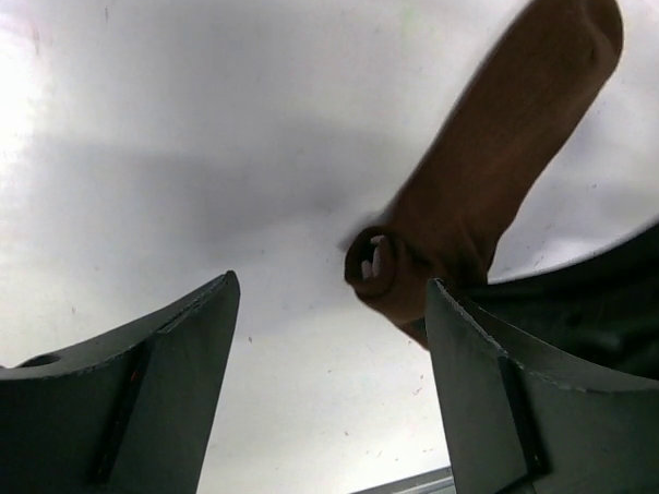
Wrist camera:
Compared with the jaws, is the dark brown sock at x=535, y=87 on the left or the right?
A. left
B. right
B.
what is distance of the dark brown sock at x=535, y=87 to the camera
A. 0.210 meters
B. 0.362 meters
A.
